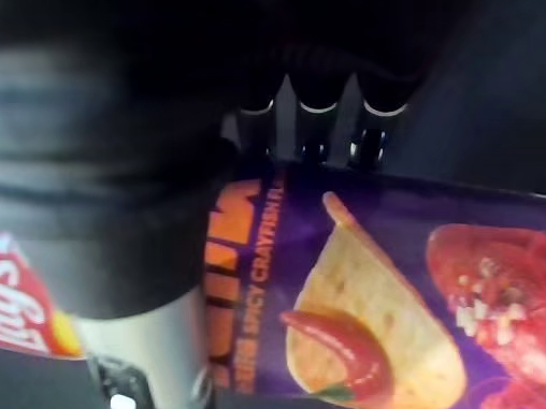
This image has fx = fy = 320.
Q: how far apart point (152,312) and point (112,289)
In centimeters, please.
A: About 0.9 centimeters apart.
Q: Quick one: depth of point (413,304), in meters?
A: Roughly 0.082 meters.
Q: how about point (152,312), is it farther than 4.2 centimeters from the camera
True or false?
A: true
